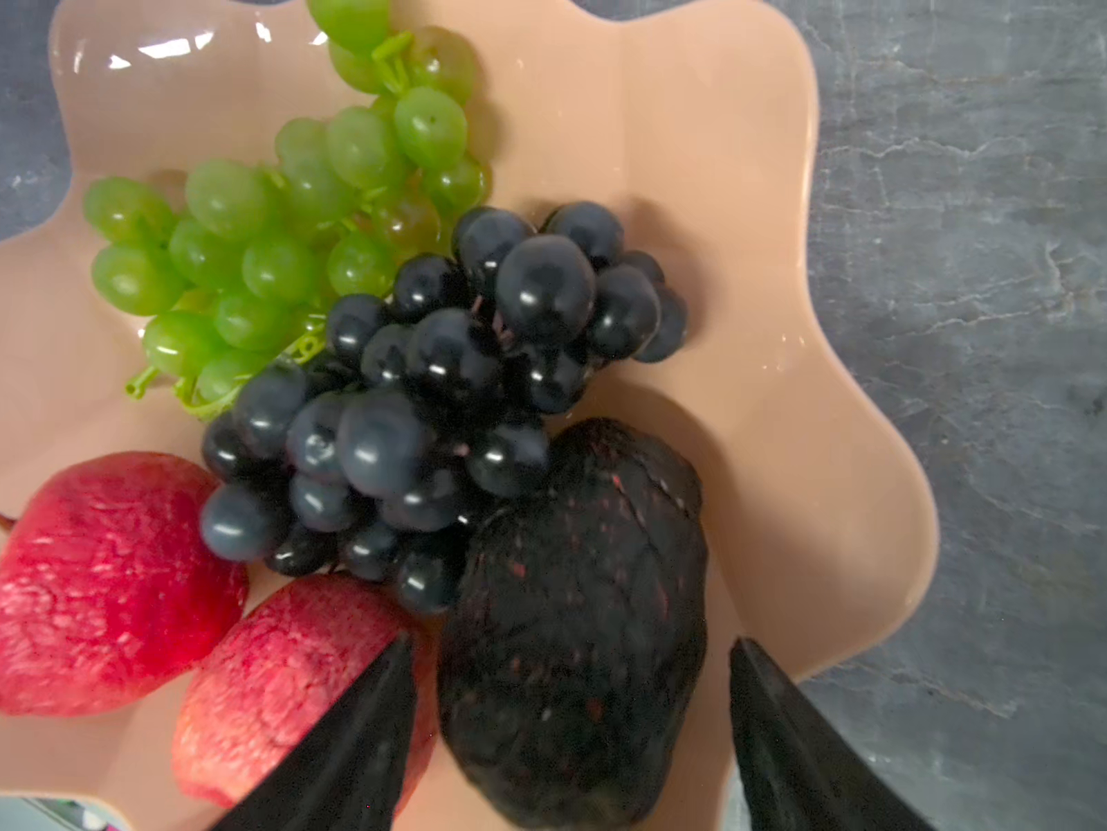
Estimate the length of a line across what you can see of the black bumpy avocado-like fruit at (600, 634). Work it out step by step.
True span ≈ 4.9 cm
Edge pixels: (461, 590), (701, 666)
Apparent span = sqrt((701 - 461)^2 + (666 - 590)^2) = 252 px
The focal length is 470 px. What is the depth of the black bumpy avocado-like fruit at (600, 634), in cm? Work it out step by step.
Distance from the camera = focal length * true span / apparent span = 470 * 4.9 / 252 = 9.1 cm
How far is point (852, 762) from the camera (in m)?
0.064
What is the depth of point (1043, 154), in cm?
14.8
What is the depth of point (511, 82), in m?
0.131
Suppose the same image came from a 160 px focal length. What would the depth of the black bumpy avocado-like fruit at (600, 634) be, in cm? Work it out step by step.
Distance from the camera = focal length * true span / apparent span = 160 * 4.9 / 252 = 3.1 cm
